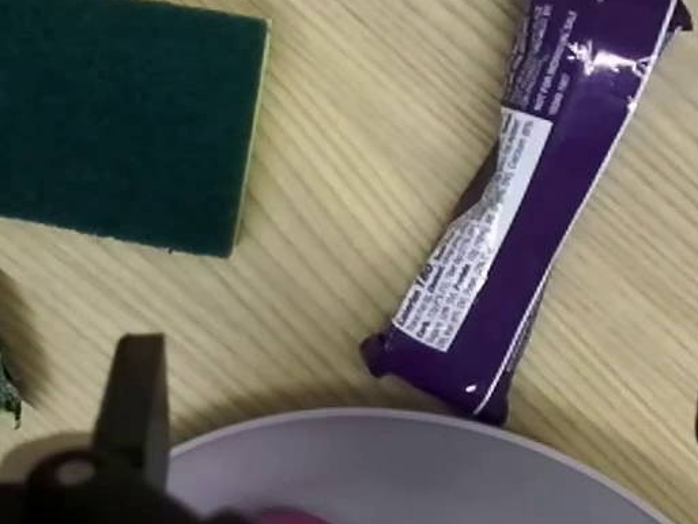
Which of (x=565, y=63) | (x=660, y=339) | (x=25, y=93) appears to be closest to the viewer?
(x=565, y=63)

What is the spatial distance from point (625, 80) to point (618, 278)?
67 millimetres

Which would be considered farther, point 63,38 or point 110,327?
point 110,327

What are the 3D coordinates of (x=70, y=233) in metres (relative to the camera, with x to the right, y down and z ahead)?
(-0.088, -0.009, 0.307)

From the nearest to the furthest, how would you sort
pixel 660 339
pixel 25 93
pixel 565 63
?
pixel 565 63, pixel 25 93, pixel 660 339

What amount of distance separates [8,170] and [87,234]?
34mm

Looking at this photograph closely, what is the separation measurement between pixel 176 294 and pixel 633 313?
137 millimetres

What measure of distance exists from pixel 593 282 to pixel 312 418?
0.092m

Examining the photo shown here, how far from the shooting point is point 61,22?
0.275m

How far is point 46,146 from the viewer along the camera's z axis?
0.927 ft

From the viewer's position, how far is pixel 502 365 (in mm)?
289

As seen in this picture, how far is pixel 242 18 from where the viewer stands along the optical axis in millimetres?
275

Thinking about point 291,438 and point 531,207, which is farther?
point 291,438

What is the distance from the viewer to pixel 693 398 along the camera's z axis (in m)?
0.307

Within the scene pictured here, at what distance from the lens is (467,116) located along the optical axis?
0.295m

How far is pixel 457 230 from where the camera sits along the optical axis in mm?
280

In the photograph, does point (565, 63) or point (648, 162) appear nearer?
point (565, 63)

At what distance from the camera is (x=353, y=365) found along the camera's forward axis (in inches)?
12.26

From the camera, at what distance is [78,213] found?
286 mm

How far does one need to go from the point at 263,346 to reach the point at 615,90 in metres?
0.128

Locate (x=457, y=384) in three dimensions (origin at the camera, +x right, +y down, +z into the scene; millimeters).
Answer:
(31, 35, 292)

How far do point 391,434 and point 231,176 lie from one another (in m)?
0.092

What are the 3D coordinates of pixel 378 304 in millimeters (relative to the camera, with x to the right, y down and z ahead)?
(9, 13, 307)
